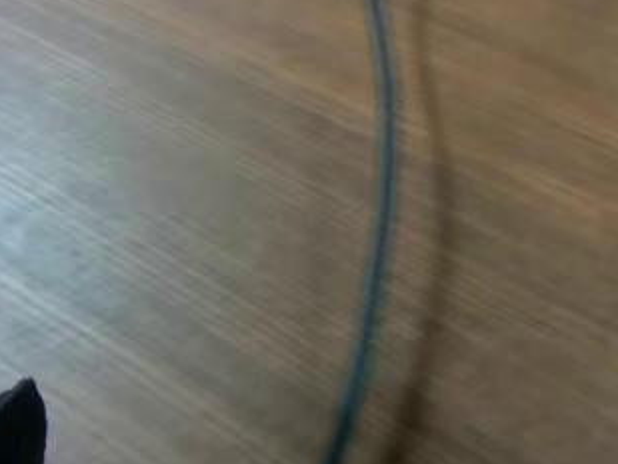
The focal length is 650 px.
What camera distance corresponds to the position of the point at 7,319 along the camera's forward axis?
163 millimetres

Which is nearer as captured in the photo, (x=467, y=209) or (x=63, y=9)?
(x=467, y=209)

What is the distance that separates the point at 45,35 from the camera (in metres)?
0.205

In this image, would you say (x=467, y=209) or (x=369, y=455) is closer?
(x=369, y=455)

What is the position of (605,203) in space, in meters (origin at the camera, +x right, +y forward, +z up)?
(0.082, 0.174, 0.008)

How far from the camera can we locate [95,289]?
166 millimetres

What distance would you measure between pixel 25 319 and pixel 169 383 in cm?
3.9

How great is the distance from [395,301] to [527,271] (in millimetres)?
36

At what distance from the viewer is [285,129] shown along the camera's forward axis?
187 millimetres

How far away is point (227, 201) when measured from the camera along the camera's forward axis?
0.580ft

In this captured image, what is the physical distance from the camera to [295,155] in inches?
7.21

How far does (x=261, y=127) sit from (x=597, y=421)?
0.116 m

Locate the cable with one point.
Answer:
(385, 189)

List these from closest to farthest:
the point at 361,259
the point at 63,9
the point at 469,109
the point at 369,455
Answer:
the point at 369,455 < the point at 361,259 < the point at 469,109 < the point at 63,9

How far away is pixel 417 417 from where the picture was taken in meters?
0.150

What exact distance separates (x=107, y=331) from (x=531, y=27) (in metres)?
0.158

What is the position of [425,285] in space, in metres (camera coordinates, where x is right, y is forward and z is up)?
(0.030, 0.164, -0.013)

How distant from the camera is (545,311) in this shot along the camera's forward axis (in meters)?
0.160
